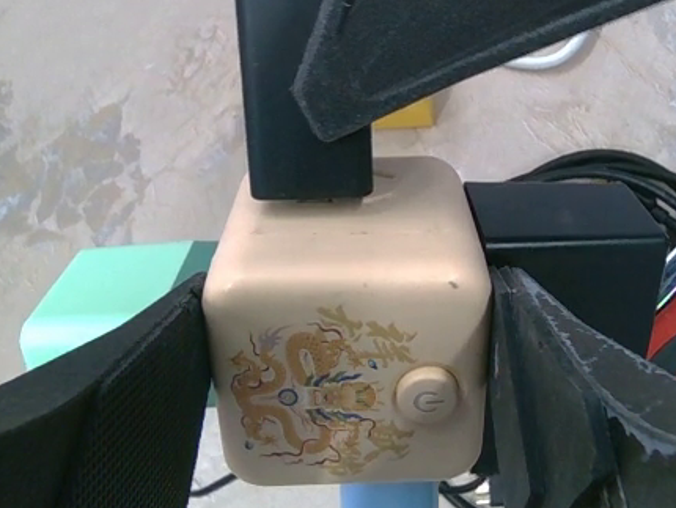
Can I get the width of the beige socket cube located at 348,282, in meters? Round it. 0.05
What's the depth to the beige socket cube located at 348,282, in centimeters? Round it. 13
